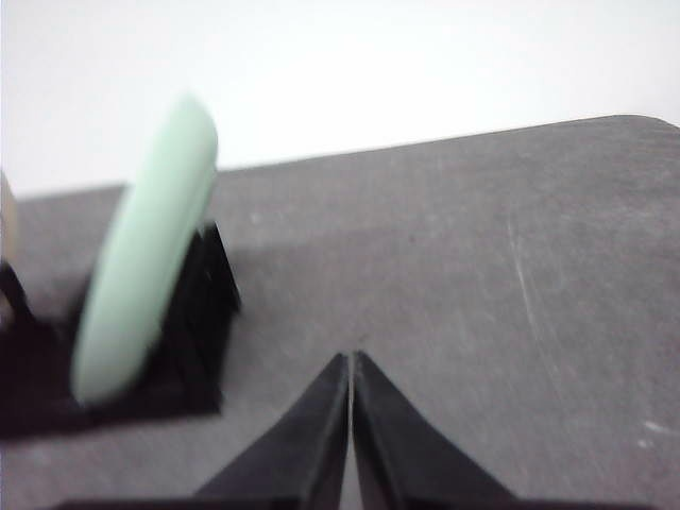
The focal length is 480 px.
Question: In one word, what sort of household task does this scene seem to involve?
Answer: Tidying

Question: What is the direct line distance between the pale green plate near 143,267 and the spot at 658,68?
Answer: About 71.6 cm

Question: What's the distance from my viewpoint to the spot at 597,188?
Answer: About 49.0 cm

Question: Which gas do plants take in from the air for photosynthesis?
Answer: Carbon dioxide

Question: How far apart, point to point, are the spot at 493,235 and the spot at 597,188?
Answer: About 14.3 cm

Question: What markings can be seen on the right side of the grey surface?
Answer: Faint pale streaks

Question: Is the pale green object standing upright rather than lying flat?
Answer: Yes, it's upright

